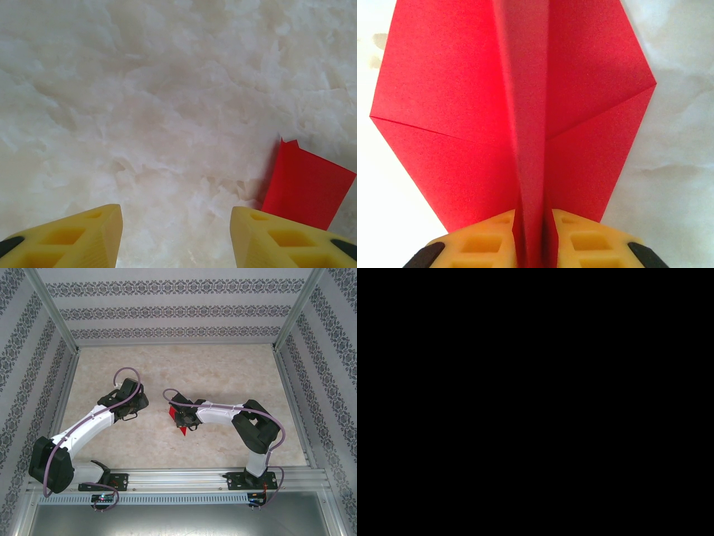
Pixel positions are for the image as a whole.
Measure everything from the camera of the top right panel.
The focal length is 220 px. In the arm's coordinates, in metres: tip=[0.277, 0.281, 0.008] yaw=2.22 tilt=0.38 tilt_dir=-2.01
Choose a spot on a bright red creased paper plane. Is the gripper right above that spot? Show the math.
Bright red creased paper plane: pixel (524, 112)
Going straight down, the gripper lands at: (537, 219)
Offset right in the image ~ -0.004 m
Offset up in the image ~ 0.046 m
Image right, in the arm's axes = (cos(yaw), sin(yaw)) = (cos(2.22), sin(2.22)) = (-0.605, 0.797)
Image up, in the arm's axes = (-sin(yaw), cos(yaw)) = (-0.797, -0.605)
Move = offset right * image right + offset up * image up = -0.004 * (-0.605, 0.797) + 0.046 * (-0.797, -0.605) = (-0.034, -0.031) m
New position = tip + move = (0.277, 0.281) + (-0.034, -0.031) = (0.243, 0.250) m
Length of the move = sqrt((-0.034)**2 + (-0.031)**2) = 0.046 m
Lined up (within 0.02 m)? 0.046 >= 0.02, so no
